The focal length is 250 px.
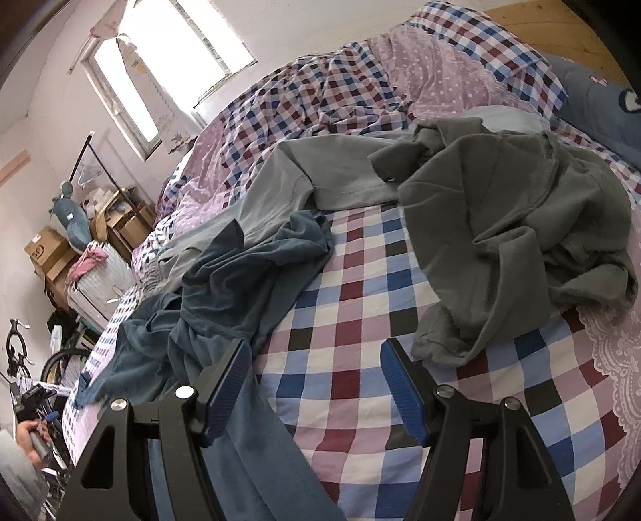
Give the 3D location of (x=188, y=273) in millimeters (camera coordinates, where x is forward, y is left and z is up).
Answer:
(271, 155, 6)

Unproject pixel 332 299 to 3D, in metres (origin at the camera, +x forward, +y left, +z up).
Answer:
(0.249, -0.017, -0.022)

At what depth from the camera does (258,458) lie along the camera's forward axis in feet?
0.434

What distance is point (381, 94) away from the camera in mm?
501

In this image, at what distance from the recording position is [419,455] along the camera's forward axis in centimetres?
11.1

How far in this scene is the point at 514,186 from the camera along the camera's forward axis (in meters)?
0.157

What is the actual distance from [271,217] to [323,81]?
500 mm

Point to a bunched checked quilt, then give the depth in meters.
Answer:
(321, 92), 0.557 meters

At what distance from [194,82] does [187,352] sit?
1417 mm

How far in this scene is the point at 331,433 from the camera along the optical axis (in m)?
0.156

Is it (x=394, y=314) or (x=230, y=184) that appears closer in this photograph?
(x=394, y=314)

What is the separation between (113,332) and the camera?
62.2 cm

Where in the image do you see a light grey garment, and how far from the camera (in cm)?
[321, 176], 39.3 cm

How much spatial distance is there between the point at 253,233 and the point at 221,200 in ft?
1.040

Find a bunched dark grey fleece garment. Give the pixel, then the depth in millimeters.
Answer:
(521, 229), 137 millimeters

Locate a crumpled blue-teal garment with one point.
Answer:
(224, 281)

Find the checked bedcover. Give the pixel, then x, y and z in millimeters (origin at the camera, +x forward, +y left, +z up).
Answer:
(361, 361), at (189, -36, -67)

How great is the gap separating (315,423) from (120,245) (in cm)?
160.5

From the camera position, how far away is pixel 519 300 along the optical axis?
118 mm

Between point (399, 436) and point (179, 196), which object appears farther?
point (179, 196)

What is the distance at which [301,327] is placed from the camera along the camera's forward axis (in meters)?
0.242

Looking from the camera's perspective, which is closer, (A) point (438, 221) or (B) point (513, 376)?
(B) point (513, 376)

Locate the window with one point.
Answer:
[160,60]
